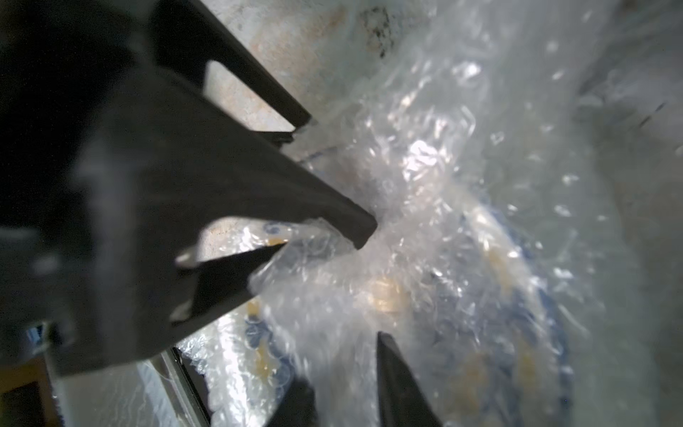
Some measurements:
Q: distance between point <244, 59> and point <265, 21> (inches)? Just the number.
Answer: 4.5
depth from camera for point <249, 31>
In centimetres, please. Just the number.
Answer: 19.5
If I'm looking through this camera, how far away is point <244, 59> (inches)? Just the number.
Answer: 4.1
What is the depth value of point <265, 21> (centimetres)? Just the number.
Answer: 18.6
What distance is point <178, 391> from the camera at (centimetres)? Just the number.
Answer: 23.9
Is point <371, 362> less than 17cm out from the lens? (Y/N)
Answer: Y
